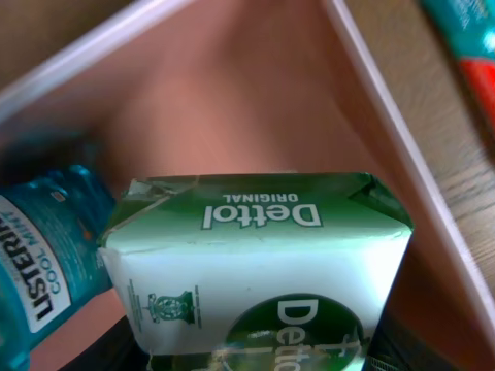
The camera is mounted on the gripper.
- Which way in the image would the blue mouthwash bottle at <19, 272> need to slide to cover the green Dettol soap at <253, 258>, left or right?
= right
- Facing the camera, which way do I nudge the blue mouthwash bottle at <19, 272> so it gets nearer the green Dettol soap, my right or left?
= left
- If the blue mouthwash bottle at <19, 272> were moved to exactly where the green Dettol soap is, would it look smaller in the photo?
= no
